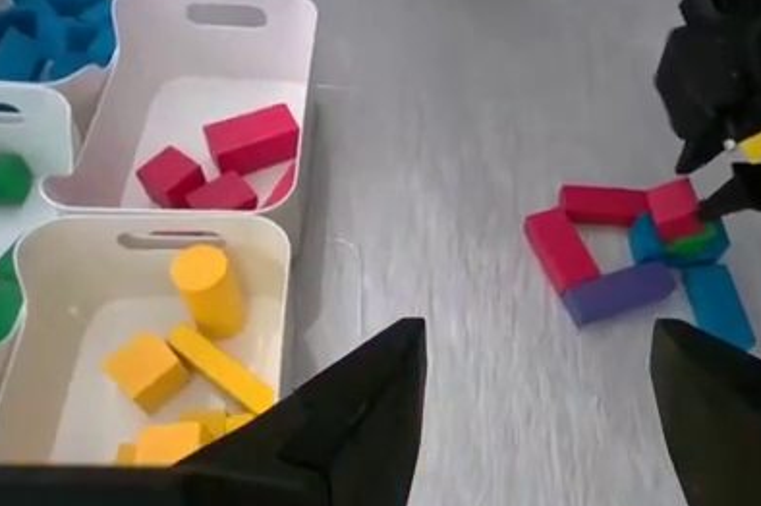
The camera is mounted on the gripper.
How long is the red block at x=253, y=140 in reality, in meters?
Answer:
0.062 meters.
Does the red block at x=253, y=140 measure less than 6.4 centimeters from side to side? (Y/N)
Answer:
Y.
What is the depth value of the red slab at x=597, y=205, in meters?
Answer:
0.455 meters.
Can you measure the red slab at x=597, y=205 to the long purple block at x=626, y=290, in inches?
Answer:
2.7 inches.
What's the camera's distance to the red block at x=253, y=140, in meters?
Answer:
0.432 meters.
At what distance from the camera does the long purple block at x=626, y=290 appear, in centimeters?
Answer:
42.1 centimeters.
